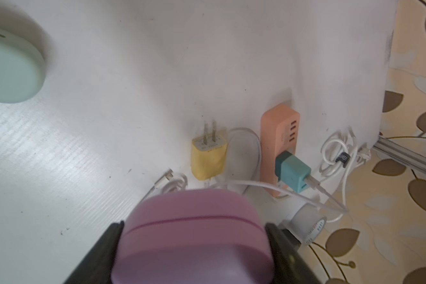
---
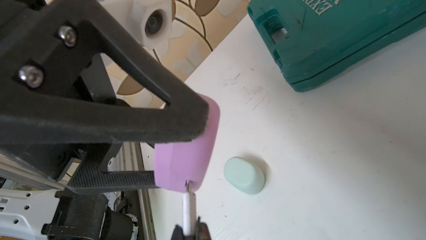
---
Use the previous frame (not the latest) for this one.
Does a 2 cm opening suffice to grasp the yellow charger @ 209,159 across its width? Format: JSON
{"estimate": false}
